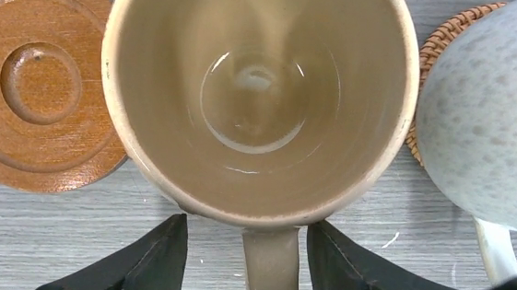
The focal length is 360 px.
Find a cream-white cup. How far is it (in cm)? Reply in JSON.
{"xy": [487, 132], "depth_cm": 12.0}
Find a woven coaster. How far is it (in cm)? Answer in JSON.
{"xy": [431, 48], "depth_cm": 18.4}
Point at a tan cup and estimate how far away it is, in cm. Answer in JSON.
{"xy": [261, 85], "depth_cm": 16.8}
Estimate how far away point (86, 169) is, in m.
0.18
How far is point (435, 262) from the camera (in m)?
0.20
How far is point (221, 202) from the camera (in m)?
0.11
